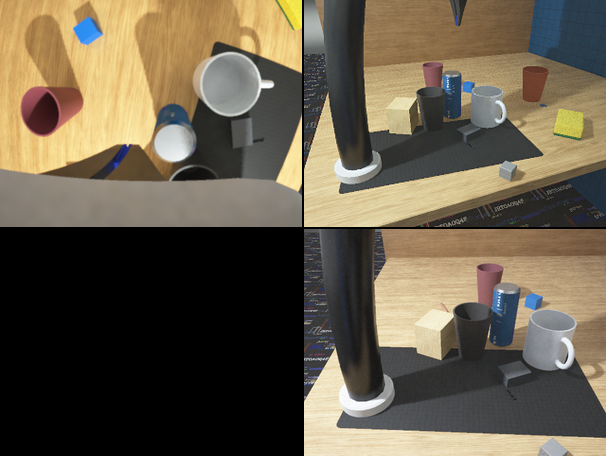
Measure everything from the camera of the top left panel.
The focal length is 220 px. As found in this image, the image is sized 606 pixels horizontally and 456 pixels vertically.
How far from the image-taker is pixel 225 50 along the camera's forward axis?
0.346m

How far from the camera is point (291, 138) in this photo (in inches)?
14.33

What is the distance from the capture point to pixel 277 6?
0.319 metres

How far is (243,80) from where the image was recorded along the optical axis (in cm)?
32.5

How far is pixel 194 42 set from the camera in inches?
13.73

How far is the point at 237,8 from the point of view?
0.329 metres

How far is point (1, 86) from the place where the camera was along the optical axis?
398mm
